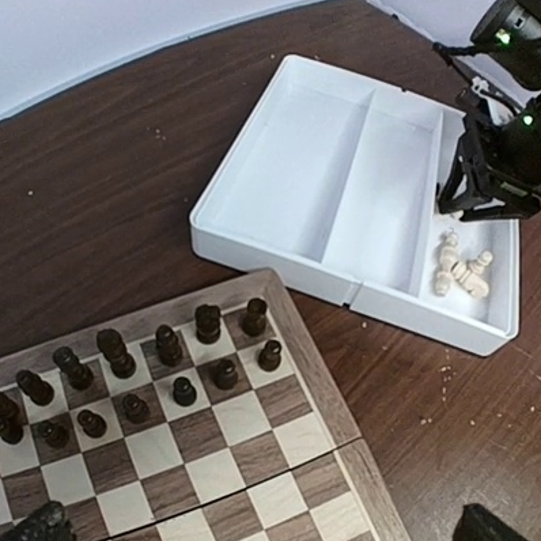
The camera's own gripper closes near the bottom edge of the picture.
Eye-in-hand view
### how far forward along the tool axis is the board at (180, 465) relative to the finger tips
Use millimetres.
Close to 143 millimetres.

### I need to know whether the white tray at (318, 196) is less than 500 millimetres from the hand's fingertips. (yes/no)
yes

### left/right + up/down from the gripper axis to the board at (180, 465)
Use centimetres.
You'd move 5.3 centimetres left and 12.3 centimetres down.

